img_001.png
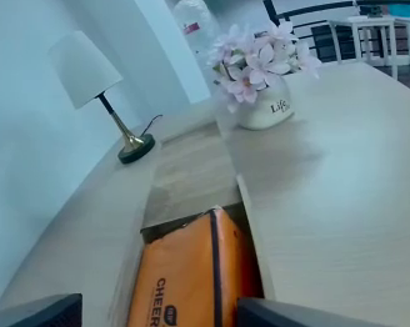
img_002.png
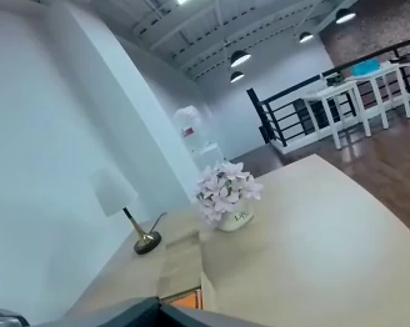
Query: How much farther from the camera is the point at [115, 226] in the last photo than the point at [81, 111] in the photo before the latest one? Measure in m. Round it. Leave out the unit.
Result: 0.21
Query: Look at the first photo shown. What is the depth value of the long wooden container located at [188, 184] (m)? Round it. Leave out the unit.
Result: 0.22
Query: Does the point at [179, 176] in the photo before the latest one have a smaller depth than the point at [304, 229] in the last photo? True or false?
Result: true
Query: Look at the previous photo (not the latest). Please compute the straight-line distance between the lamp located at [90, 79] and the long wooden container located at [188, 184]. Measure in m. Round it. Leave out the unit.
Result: 0.41
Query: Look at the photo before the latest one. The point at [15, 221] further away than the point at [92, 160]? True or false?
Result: false
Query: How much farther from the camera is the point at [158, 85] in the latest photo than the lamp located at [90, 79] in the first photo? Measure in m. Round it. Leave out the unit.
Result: 2.64
